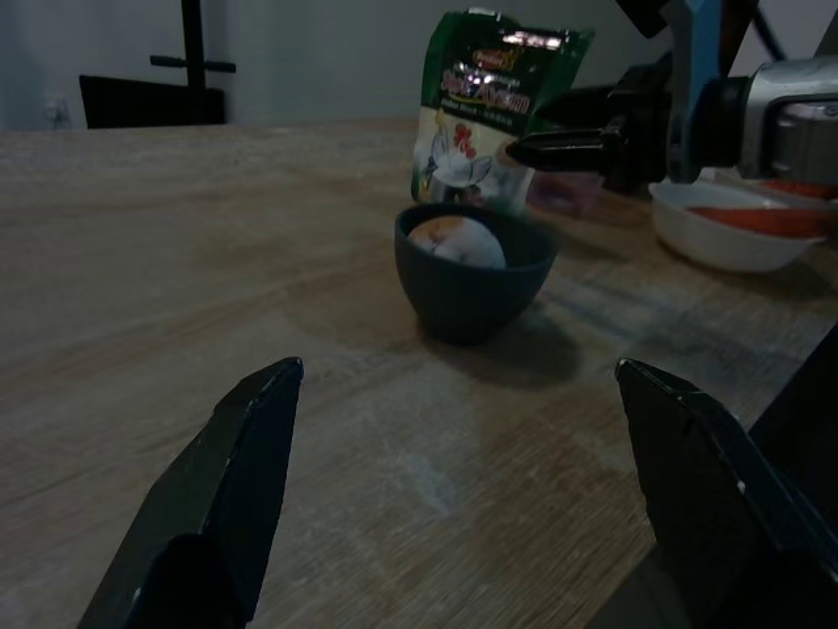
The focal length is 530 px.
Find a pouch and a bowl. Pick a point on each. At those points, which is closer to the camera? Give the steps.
Pouch: pixel (491, 110), depth ≈ 45.8 cm
Bowl: pixel (472, 267), depth ≈ 27.4 cm
Comparison: 27.4 < 45.8
Closer to the camera: bowl
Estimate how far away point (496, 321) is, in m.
0.309
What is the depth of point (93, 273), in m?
0.336
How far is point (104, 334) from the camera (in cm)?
28.5
